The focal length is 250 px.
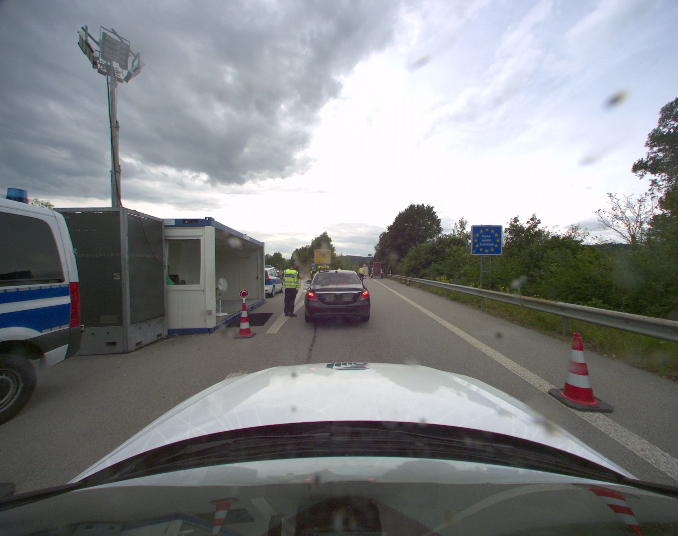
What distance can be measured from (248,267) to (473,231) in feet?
37.2

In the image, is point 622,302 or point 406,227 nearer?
point 622,302

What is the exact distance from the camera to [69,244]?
130 inches

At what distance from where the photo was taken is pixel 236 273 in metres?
12.0

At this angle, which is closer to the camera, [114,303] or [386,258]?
[114,303]

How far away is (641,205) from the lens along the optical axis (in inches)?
312

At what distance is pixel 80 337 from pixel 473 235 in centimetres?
1418

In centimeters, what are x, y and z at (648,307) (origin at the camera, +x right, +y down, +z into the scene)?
(748, 100, 622)

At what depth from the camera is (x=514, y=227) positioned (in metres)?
13.9

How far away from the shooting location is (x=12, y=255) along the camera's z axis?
2.69 meters

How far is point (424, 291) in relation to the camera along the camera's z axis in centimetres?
1643

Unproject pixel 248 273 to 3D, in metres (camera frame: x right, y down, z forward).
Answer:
(-4.56, 0.31, 12.12)

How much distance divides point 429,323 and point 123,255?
273 inches

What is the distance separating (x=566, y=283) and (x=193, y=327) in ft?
35.6

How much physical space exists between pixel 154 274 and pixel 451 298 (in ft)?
38.8

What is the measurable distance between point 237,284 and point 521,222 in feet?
54.6

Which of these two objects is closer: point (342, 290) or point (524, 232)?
point (342, 290)

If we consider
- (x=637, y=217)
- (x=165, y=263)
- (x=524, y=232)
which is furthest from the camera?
(x=524, y=232)

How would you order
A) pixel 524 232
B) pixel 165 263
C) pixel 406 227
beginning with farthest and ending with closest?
pixel 406 227 → pixel 524 232 → pixel 165 263

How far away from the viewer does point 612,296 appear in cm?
823

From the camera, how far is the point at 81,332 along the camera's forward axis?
3323 millimetres

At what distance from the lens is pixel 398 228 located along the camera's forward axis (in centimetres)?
4167

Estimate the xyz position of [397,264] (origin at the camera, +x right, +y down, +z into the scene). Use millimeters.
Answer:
(9239, -275, 43716)
